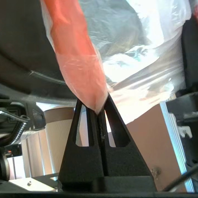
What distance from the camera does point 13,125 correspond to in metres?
0.40

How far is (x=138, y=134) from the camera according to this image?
1147 millimetres

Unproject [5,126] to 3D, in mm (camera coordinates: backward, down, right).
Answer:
(-384, 63, -213)

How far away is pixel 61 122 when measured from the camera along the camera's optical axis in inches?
55.31

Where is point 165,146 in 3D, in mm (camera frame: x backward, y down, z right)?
(-1057, 267, 368)

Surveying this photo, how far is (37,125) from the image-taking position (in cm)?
46.5

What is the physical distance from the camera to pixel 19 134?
1.273 ft

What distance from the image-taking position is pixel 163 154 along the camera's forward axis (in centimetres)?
106.1

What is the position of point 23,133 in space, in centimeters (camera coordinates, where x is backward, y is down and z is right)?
(-40.6, 8.2, -18.0)

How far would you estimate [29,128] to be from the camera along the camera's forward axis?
0.42m

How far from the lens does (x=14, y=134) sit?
15.22 inches

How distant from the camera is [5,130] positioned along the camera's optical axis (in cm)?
37.9
